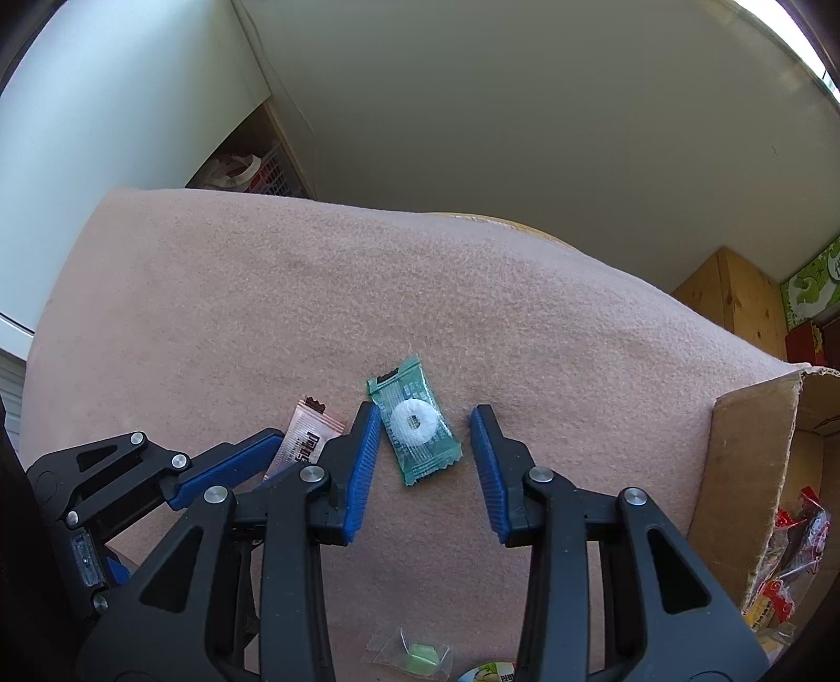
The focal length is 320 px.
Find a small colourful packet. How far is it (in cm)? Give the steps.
Pixel: (421, 436)
Opposite edges: (387, 432), (438, 407)
Size in the image = √((438 − 387)² + (432 − 407)²) = 57 px
Physical size ≈ 2.2 cm
Depth = focal length × physical size ÷ size in the image = 320 × 2.2 ÷ 57 = 12.4 cm
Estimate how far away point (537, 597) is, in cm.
4.3
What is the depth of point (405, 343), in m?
0.137
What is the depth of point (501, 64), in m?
0.331
